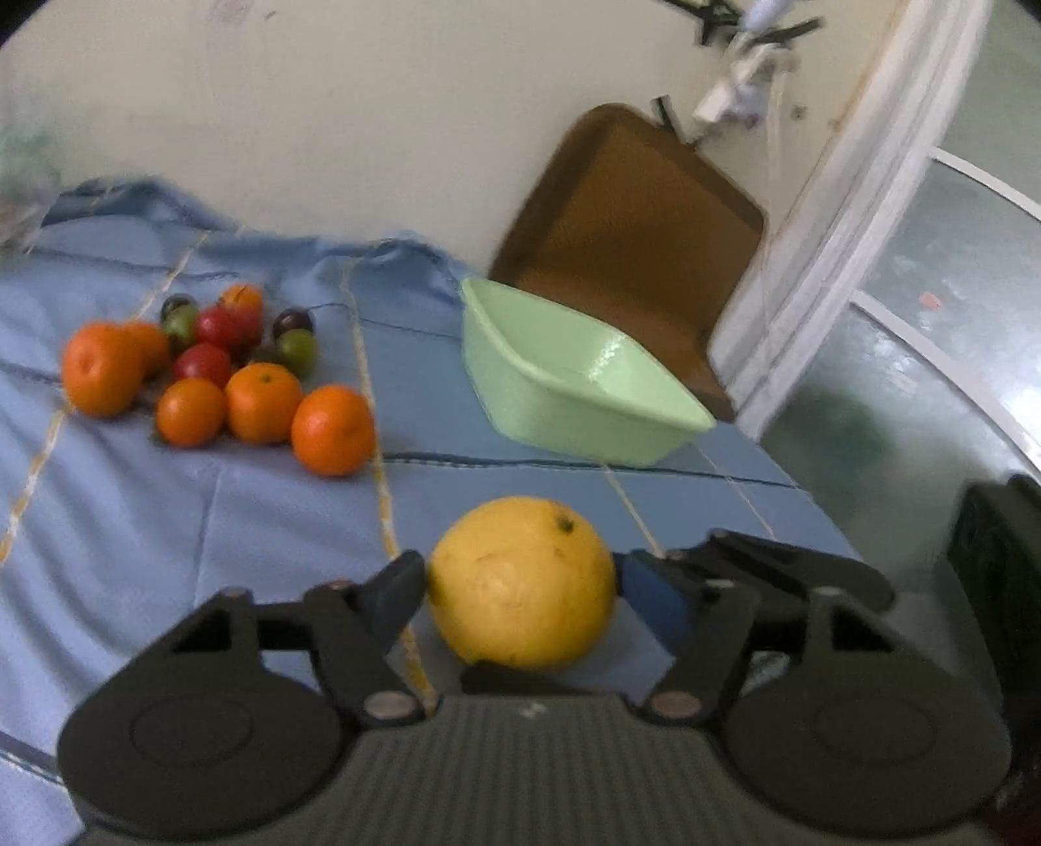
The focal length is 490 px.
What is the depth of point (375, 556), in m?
0.174
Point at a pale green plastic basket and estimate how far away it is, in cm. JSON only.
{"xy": [540, 401], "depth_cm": 26.4}
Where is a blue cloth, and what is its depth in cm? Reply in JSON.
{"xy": [131, 530], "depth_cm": 12.2}
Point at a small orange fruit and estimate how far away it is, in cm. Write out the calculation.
Position in the image: (334, 430)
Opposite edges: (333, 384), (333, 476)
Size in pixels = 476 - 384 = 92 px
Actual size ≈ 3.7 cm
Depth = focal length * actual size / size in pixels = 490 * 3.7 / 92 = 19.7 cm
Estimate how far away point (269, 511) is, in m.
0.164
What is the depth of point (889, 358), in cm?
50.7
